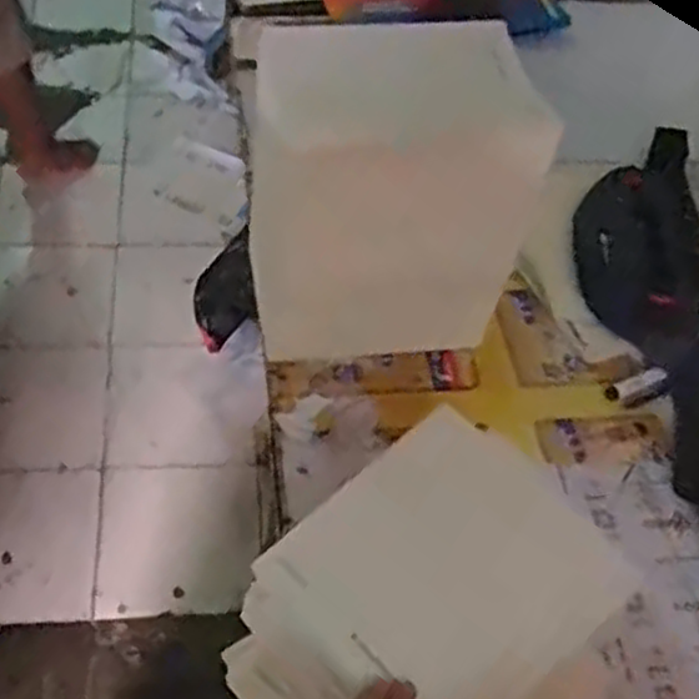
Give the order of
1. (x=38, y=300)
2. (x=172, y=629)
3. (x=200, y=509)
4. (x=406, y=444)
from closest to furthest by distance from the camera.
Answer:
1. (x=406, y=444)
2. (x=172, y=629)
3. (x=200, y=509)
4. (x=38, y=300)

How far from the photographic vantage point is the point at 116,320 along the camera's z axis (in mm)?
2111

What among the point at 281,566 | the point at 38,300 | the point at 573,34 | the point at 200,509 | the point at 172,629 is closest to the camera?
the point at 281,566

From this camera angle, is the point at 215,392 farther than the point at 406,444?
Yes

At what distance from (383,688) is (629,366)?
49.0cm

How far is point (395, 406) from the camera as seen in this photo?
885 mm

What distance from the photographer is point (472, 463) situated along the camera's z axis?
0.789 m

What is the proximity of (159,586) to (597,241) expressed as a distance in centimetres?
106.2

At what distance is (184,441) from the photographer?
1796 millimetres

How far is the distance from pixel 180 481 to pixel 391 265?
102.0 cm

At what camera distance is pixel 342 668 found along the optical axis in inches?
25.14

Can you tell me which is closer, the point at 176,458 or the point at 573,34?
the point at 573,34

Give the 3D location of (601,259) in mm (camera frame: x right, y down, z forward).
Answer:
(288, -104, 1024)

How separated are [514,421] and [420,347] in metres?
0.122

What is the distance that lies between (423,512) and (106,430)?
130.0cm

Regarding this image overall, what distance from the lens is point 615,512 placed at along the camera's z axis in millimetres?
831

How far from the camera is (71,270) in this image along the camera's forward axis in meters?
2.218

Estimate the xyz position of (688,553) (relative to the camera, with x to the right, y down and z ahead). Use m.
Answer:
(0.305, 0.184, 0.815)

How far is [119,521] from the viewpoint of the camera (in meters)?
1.722

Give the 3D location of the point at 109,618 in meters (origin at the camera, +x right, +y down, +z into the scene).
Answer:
(-0.443, 0.495, 1.601)

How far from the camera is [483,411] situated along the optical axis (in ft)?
2.908

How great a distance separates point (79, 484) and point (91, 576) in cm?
22.7

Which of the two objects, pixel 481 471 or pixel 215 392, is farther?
pixel 215 392
